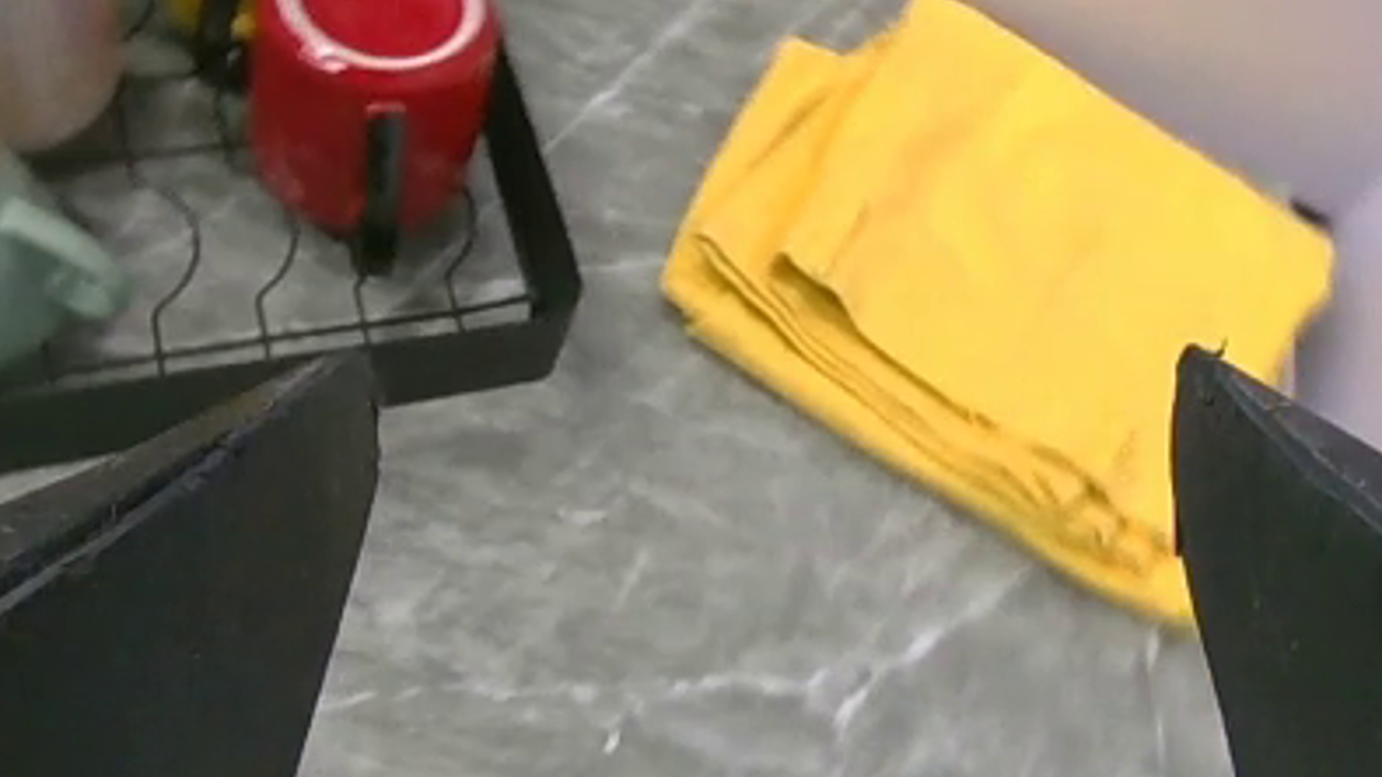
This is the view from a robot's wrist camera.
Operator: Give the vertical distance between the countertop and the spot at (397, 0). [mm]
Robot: 111
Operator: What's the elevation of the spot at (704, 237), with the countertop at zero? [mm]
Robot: 29
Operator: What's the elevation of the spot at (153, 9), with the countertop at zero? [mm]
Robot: 20
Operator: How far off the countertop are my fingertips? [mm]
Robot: 365
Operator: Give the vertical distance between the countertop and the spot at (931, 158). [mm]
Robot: 30
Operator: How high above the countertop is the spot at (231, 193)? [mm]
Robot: 0
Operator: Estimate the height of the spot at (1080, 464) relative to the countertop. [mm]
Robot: 31
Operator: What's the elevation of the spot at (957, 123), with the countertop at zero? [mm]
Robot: 28
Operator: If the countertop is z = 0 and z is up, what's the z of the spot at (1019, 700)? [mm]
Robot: 0
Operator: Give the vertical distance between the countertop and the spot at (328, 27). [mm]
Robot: 111
